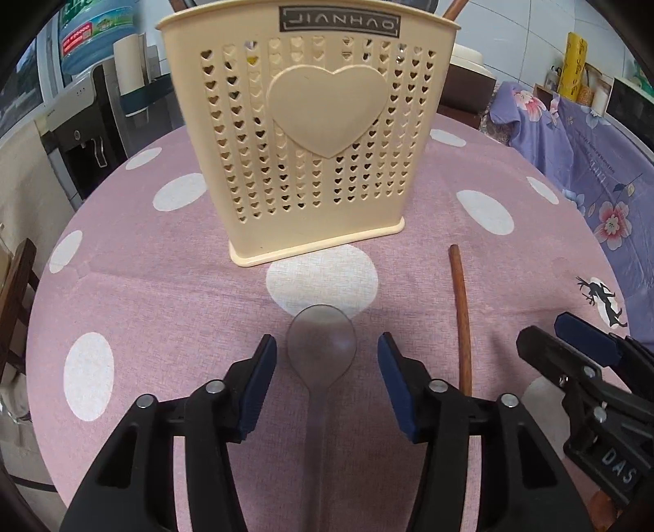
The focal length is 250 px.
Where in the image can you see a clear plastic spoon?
(321,348)

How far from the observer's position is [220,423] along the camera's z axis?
0.207 ft

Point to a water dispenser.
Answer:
(86, 135)

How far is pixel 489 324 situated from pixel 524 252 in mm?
102

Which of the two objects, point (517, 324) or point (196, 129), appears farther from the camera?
point (517, 324)

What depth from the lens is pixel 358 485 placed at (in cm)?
8.7

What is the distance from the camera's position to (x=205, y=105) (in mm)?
77

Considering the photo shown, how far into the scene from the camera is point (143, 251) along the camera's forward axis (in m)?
0.173

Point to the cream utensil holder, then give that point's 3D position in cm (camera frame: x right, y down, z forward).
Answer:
(311, 135), at (-0.8, -6.6, 10.6)

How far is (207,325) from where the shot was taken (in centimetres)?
13.7

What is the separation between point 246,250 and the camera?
0.516 feet

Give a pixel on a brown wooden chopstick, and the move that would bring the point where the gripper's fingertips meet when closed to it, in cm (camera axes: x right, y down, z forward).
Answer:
(462,319), offset (8.4, -0.7, 0.7)

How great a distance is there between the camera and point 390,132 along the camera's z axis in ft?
0.385

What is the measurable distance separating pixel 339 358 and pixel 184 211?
0.624ft

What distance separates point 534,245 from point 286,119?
0.245 meters

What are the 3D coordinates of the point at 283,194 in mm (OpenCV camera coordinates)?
(-24, -45, 133)

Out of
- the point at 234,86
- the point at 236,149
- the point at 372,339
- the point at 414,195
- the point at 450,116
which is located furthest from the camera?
the point at 450,116

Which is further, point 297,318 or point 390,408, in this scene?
point 297,318

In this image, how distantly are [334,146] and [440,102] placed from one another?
60.0 cm

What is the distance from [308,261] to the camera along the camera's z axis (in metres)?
0.167

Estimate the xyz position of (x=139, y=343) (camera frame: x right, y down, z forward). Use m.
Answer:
(-0.123, 0.045, 0.126)
